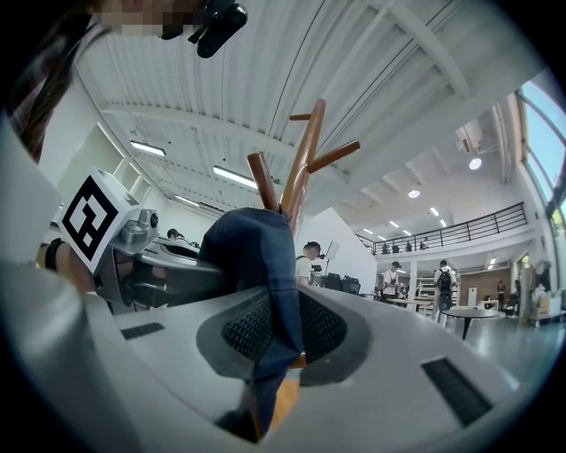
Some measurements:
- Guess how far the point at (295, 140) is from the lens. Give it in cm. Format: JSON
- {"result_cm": 170.4}
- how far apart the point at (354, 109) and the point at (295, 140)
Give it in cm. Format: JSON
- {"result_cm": 86.2}
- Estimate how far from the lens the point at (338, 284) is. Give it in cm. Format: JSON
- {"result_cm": 321.2}
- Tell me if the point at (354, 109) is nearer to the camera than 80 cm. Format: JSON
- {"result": false}
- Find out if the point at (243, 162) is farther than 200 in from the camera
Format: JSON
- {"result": false}
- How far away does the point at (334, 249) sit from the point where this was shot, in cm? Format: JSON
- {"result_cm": 286.4}
